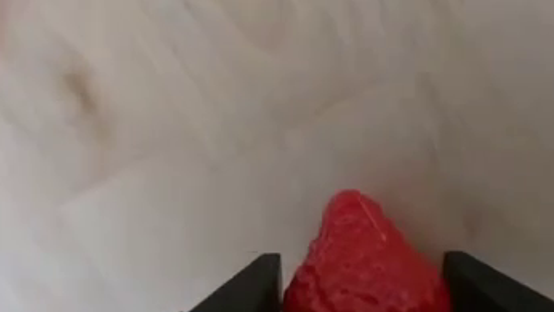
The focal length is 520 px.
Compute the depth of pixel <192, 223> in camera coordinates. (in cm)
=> 13.1 centimetres
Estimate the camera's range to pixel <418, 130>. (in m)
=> 0.105 metres
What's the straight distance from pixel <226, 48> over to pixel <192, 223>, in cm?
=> 4.4 centimetres
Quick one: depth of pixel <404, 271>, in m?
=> 0.090 metres
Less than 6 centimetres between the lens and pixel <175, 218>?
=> No
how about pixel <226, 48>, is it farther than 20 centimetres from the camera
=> No
